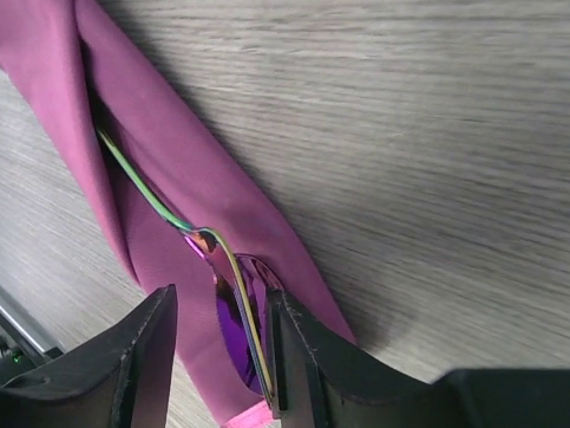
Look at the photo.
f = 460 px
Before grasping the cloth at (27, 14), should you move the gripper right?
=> no
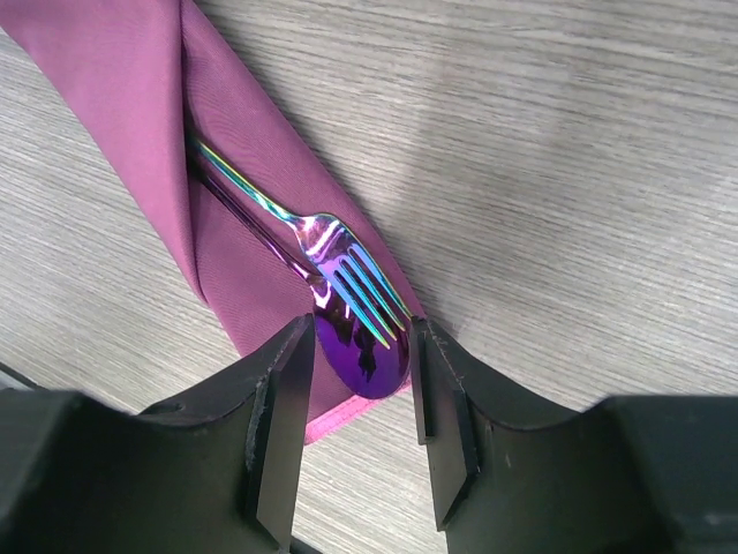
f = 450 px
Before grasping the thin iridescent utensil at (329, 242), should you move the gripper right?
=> no
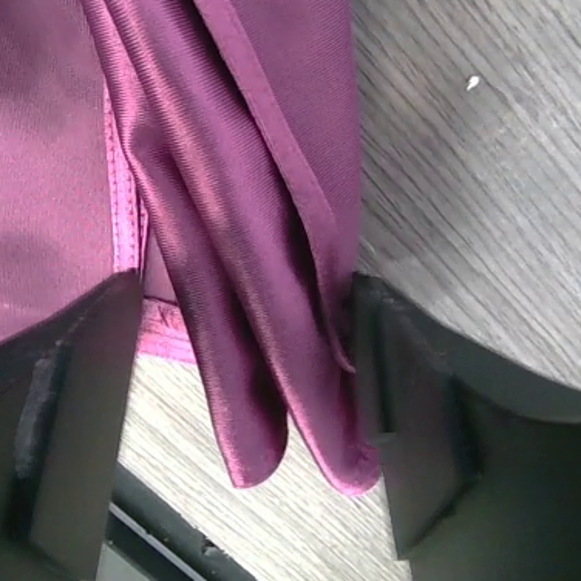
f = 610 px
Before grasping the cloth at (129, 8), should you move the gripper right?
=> no
